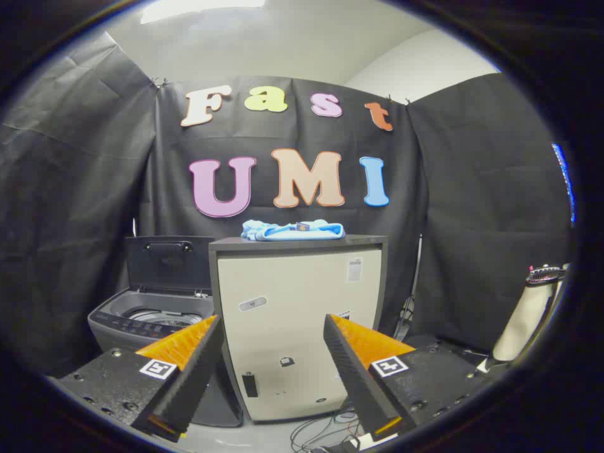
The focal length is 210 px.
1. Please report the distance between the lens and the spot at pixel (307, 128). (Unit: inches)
36in
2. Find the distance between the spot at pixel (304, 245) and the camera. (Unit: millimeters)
397mm
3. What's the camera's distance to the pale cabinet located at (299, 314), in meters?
0.40m
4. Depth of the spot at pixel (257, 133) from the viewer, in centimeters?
87cm
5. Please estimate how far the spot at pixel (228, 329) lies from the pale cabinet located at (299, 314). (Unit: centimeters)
16cm
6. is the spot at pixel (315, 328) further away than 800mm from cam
no
